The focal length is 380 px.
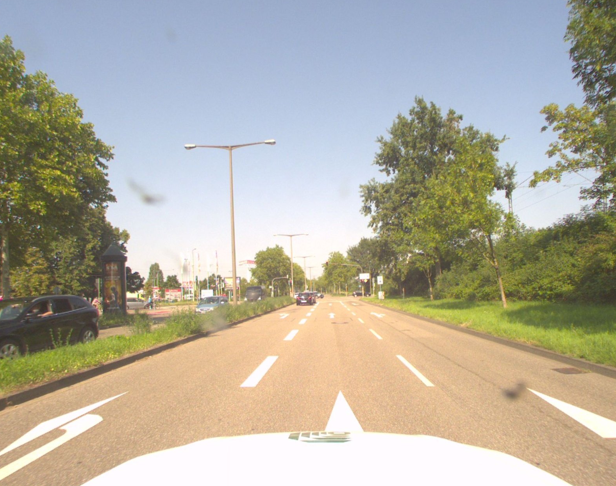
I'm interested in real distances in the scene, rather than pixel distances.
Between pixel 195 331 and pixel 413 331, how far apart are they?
24.9 feet

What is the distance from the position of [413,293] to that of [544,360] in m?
41.9

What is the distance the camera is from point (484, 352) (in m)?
8.62

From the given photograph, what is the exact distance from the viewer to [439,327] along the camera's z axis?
14.6 m

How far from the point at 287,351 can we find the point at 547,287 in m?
16.1

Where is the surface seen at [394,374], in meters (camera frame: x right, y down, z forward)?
(1.55, 2.32, 6.50)

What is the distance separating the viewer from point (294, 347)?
33.0 feet

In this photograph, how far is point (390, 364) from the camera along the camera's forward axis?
24.7 ft

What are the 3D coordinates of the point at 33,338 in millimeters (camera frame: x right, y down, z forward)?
(-6323, 2197, 8648)

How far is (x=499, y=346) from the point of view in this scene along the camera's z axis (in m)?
9.59

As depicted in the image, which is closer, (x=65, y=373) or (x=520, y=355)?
(x=65, y=373)

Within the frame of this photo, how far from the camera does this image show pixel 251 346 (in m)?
10.3

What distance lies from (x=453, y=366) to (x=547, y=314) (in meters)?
8.35

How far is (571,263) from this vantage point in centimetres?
2088

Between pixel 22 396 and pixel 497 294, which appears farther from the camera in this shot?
pixel 497 294

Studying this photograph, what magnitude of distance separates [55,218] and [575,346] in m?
20.8

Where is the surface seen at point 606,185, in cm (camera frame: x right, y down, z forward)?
(1592, -293, 2040)

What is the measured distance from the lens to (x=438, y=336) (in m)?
11.9

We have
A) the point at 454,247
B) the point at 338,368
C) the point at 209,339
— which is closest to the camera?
the point at 338,368

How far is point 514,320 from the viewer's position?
1253 cm

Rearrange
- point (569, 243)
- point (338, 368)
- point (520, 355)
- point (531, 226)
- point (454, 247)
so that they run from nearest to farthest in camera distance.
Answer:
point (338, 368), point (520, 355), point (454, 247), point (569, 243), point (531, 226)

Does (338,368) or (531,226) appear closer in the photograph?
(338,368)

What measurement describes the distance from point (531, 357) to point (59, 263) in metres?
75.1
